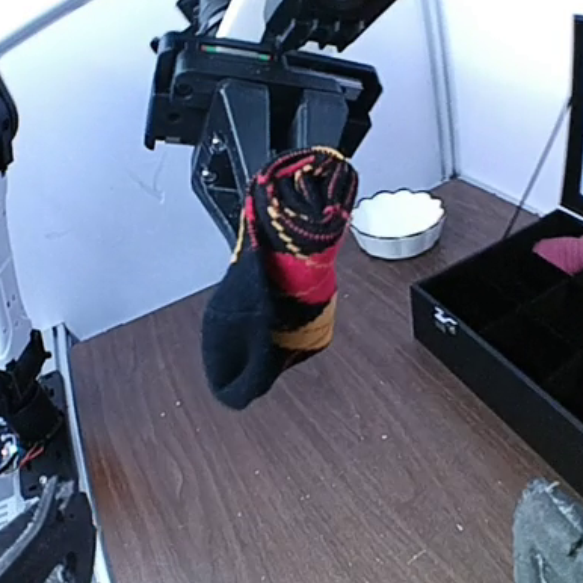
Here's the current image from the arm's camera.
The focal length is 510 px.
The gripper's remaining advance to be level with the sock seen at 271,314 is 61 millimeters.
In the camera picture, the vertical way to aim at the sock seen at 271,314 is up.
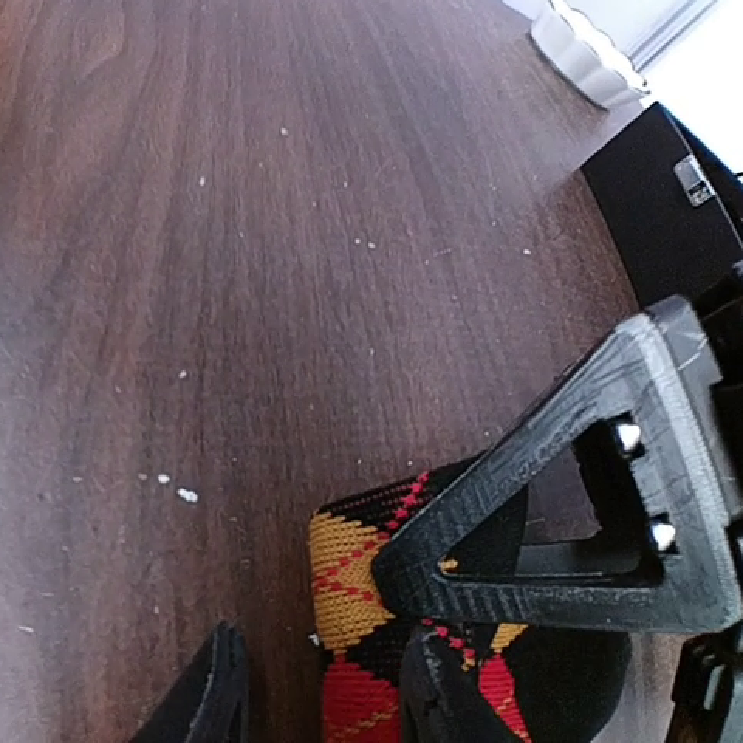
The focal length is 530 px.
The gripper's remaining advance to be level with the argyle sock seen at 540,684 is 17 millimeters.
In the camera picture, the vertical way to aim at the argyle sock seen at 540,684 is down.
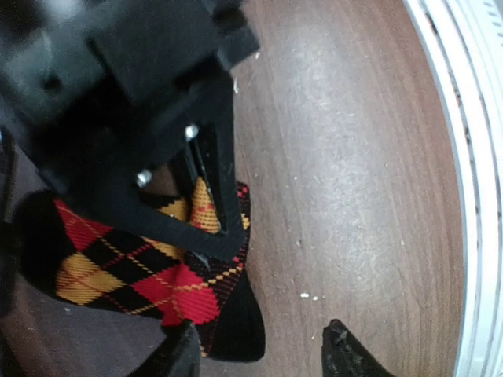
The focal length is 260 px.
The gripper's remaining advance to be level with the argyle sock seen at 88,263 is 41 millimeters.
